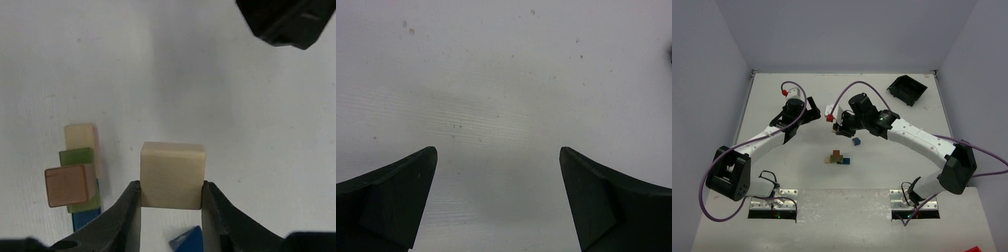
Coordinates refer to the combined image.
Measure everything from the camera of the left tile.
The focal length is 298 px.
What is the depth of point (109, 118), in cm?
33.1
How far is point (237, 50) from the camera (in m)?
0.366
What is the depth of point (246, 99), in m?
0.363
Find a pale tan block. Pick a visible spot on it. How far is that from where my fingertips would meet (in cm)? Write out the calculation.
Where the fingertips would meet: at (174, 180), depth ≈ 14.9 cm
Pale tan block: at (172, 174), depth ≈ 13.5 cm
Forward = object depth − fingertip depth = 13.5 − 14.9 = -1.4 cm
Right of the fingertips ≈ -0.1 cm
Down from the fingertips ≈ -0.4 cm
Total distance = √(forward² + right² + down²) = √((-1.4)² + (-0.1)² + (-0.4)²) = 1.5 cm
